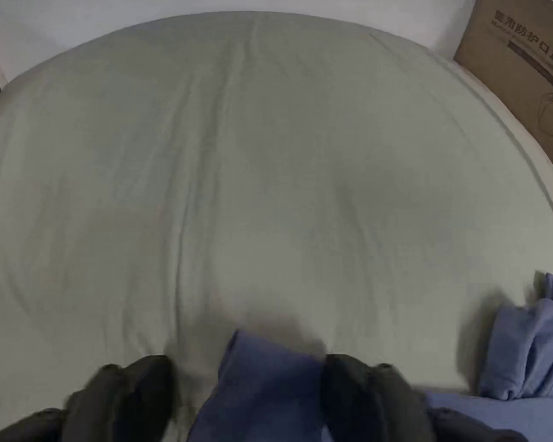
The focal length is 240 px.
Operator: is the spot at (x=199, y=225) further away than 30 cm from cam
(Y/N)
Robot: N.
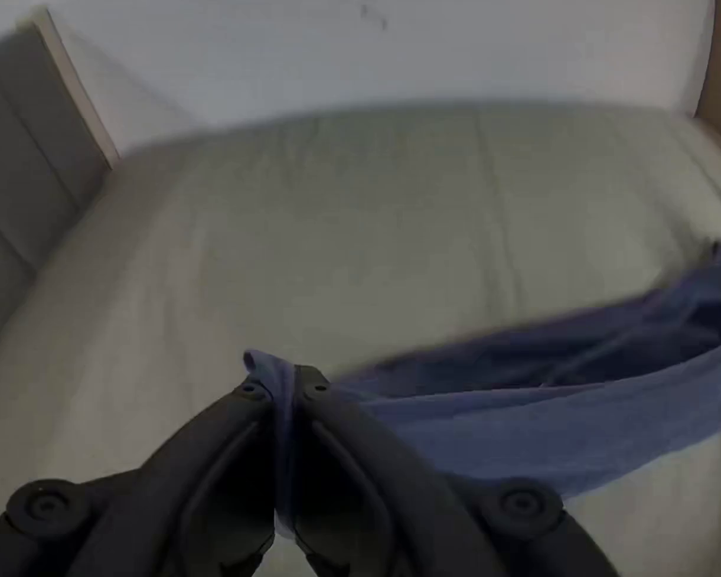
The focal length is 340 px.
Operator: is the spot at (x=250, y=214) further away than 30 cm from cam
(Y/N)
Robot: Y.
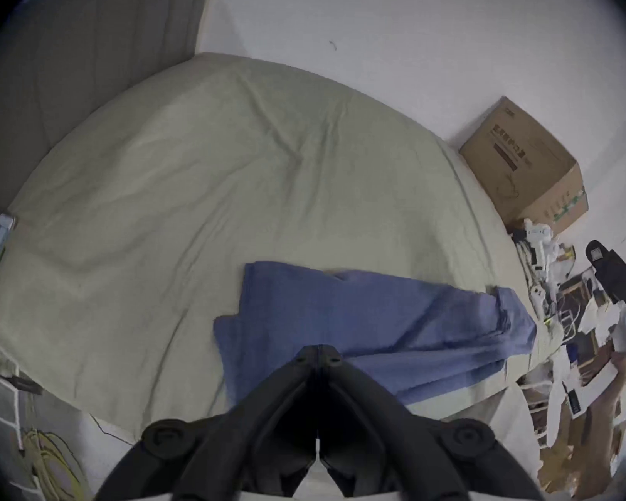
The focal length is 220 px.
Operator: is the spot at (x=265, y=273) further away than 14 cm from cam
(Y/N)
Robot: Y.
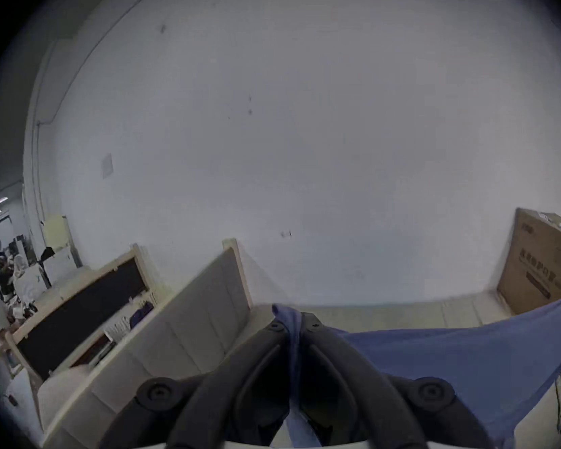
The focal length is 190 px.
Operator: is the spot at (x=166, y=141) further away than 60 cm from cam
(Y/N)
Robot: Y.
